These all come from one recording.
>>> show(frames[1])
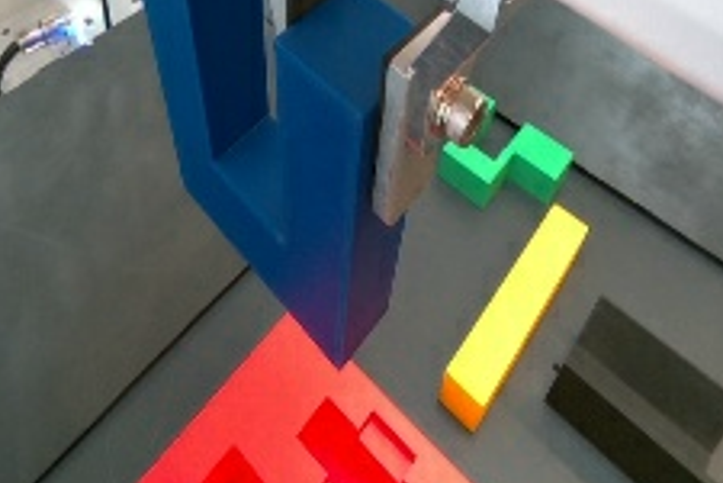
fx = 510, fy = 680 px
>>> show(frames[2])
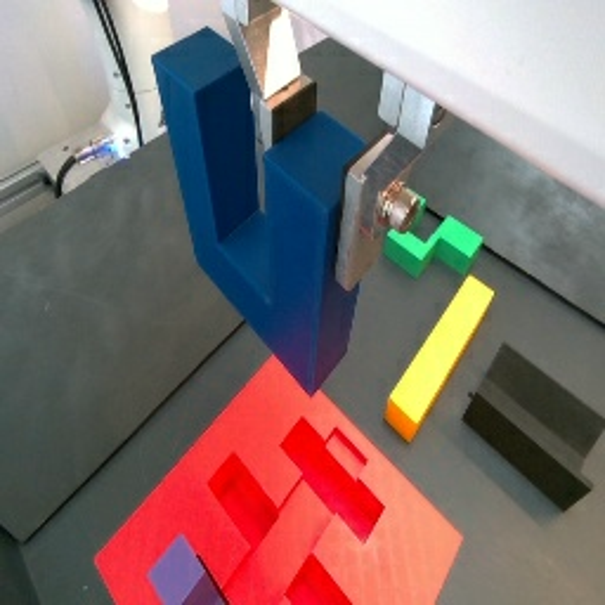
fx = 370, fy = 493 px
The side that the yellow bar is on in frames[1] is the right.
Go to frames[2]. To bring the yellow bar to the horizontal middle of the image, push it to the left.
